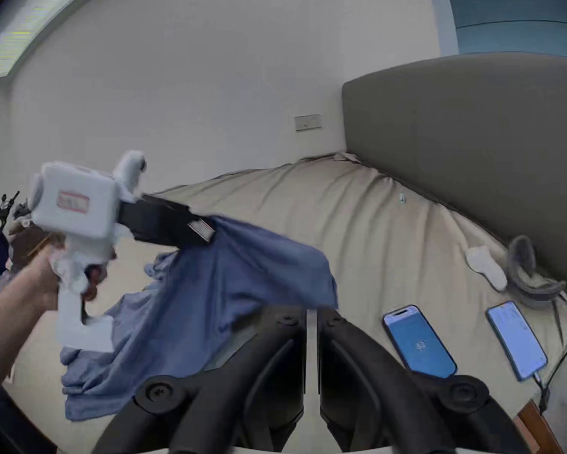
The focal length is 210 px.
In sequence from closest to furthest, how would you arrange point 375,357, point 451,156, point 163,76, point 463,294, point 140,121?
point 375,357 < point 463,294 < point 451,156 < point 163,76 < point 140,121

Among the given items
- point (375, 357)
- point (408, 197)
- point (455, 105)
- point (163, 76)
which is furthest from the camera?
point (163, 76)

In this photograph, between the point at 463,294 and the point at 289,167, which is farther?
the point at 289,167

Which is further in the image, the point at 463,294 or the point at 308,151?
the point at 308,151

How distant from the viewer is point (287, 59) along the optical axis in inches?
41.07

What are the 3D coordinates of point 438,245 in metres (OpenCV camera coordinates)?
(0.379, 0.049, 0.421)

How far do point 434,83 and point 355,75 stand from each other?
884 millimetres

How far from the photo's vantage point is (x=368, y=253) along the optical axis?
464mm

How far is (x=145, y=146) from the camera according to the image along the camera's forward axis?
3.888ft

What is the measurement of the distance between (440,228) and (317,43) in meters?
1.306

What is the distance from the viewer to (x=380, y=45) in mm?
975

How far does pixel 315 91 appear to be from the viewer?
1162mm

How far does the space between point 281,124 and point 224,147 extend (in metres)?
0.394

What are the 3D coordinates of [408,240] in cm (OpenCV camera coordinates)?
(31.3, 3.5, 46.9)

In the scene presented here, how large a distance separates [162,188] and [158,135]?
0.372m

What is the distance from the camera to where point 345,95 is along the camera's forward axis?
110.2 centimetres

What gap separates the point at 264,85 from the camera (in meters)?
1.117

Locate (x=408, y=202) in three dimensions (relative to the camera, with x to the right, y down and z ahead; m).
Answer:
(0.432, -0.085, 0.638)

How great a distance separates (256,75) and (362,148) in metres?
0.796

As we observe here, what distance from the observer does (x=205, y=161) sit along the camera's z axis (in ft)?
4.284

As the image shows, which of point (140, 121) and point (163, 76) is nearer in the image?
point (163, 76)

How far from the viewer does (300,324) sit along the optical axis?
0.294ft

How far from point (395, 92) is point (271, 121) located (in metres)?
0.804
